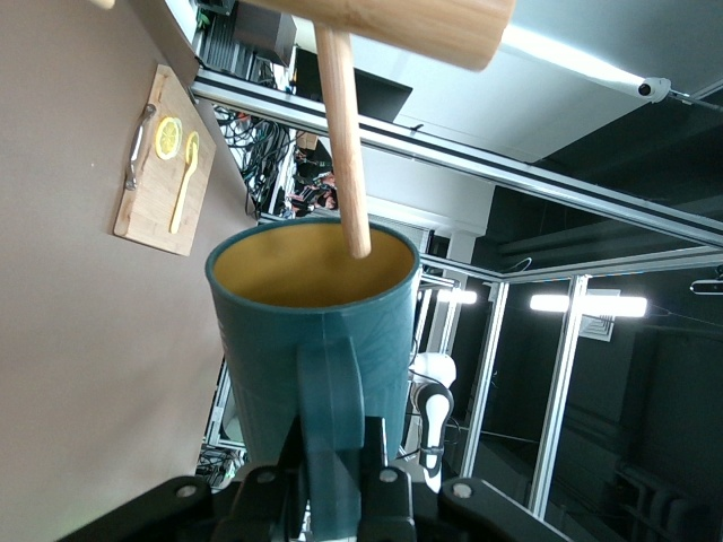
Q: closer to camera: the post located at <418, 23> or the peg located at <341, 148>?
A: the post
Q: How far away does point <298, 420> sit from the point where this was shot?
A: 15.1 centimeters
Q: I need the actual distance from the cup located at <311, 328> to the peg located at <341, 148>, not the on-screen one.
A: 5.7 centimeters
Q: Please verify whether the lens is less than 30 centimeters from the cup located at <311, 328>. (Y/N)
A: Y
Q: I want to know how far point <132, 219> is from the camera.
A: 58.8 centimeters
